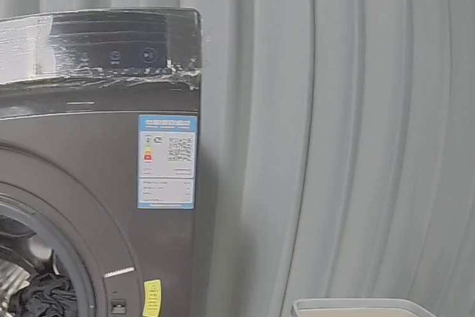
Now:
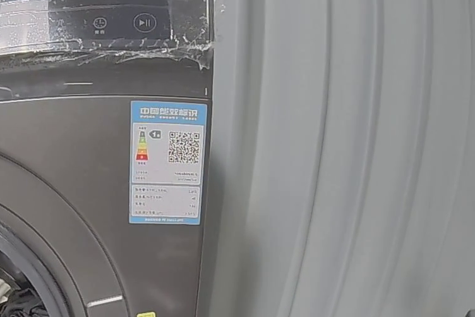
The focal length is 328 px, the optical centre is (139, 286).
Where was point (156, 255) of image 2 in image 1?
[160, 233]
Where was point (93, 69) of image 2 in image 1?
[110, 91]
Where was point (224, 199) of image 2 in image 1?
[218, 194]
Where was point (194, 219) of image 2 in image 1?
[189, 206]
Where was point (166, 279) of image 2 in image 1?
[167, 259]
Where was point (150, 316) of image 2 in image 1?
[156, 283]
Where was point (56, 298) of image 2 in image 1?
[80, 271]
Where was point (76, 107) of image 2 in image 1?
[97, 120]
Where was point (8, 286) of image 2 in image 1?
[27, 273]
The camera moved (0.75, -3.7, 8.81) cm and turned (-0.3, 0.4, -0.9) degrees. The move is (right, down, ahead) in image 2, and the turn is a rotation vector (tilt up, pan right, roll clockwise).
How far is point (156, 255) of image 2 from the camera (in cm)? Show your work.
In image 1: (160, 233)
Lens distortion: small
Without the rotation = (160, 233) rotated by (0.3, -0.4, 0.9) degrees = (159, 232)
Parallax in y = 232 - 255 = -23 px
Pixels from centre = 232 - 286 = -54 px
Depth = (focal length · move down - pixels from centre · move ahead) / parallax = (328 · (-3.7) - (-54) · 8.81) / (-23) = (-1213.6 - (-475.74)) / (-23) = -737.86 / (-23) = 32.1 cm
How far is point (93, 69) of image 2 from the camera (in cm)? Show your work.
In image 1: (110, 91)
Lens distortion: too large to triangulate
Depth ≈ 25.0 cm
